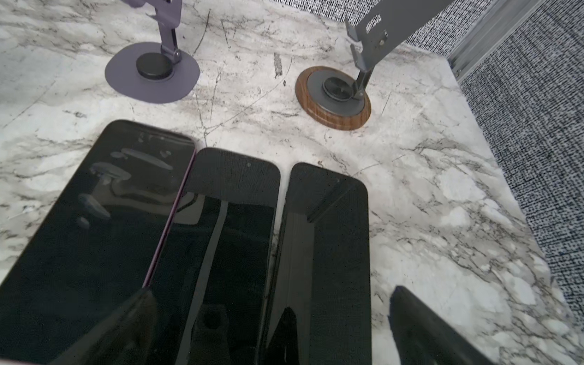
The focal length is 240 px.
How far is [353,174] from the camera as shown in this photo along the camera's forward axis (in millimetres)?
237

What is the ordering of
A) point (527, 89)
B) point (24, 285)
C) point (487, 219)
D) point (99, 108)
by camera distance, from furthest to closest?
point (527, 89)
point (487, 219)
point (99, 108)
point (24, 285)

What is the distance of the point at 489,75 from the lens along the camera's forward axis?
425 millimetres

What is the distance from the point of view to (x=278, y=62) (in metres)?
0.284

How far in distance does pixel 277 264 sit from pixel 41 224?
148 millimetres

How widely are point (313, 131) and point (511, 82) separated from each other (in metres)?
0.362

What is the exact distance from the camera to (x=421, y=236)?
0.228 m

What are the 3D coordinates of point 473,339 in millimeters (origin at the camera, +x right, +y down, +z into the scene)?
(134, 109, 198)

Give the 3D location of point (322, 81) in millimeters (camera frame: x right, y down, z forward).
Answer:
(34, -112, 275)

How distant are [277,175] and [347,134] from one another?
0.343 ft

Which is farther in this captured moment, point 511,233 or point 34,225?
point 511,233

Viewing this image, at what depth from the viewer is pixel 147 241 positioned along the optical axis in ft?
0.478

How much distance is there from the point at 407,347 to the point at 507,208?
0.892 feet

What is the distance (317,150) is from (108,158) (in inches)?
6.90

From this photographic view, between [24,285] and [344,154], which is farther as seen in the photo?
[344,154]

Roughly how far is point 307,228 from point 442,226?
0.142 metres

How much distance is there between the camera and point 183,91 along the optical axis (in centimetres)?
21.8

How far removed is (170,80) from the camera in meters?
0.219

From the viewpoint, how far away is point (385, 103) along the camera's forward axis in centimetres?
30.8

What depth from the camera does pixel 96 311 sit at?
0.124m

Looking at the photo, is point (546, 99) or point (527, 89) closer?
point (546, 99)

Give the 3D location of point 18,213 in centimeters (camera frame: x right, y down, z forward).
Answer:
(-17.4, 1.9, 13.7)

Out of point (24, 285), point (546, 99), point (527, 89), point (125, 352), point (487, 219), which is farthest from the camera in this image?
point (527, 89)
